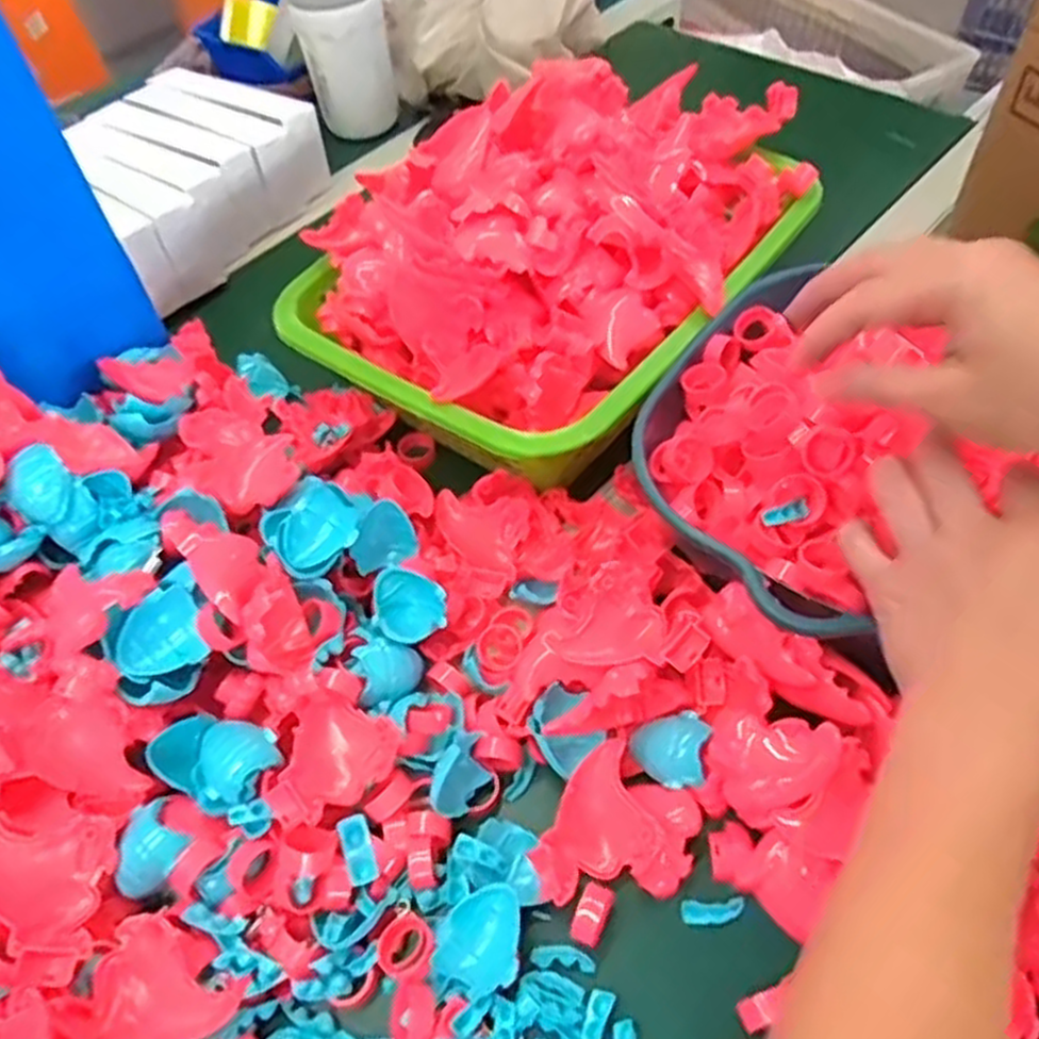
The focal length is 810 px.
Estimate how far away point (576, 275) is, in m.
0.511
